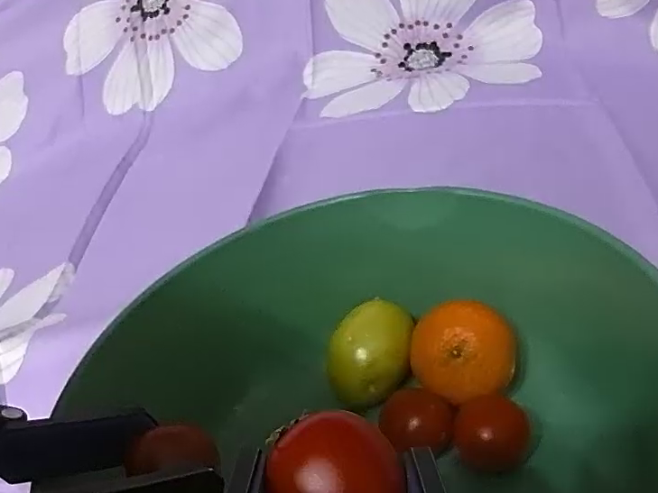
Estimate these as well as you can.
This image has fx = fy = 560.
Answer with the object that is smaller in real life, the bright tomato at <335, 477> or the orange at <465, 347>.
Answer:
the bright tomato
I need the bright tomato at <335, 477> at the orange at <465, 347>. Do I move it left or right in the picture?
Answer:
right
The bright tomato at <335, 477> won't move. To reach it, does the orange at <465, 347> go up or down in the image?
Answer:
down
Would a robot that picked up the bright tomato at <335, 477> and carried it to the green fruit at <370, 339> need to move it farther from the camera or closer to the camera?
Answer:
farther
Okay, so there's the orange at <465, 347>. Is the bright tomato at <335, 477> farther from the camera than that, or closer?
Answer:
closer
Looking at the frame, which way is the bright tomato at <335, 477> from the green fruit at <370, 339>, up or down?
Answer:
down
